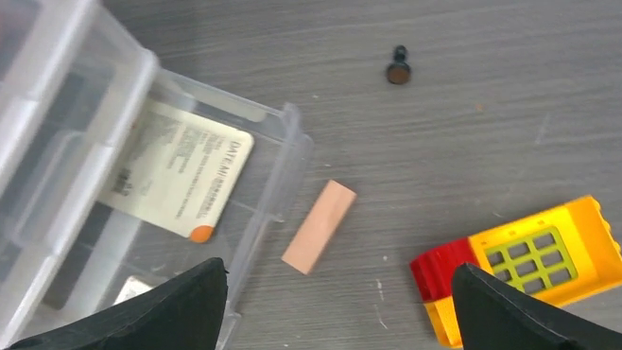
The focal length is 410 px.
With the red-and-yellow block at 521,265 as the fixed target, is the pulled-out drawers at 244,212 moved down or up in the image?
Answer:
down
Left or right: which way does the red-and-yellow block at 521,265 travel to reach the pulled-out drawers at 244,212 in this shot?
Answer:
left
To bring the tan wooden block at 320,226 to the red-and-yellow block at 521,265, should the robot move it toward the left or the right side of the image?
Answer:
right
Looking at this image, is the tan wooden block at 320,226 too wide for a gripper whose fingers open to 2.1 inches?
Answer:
no
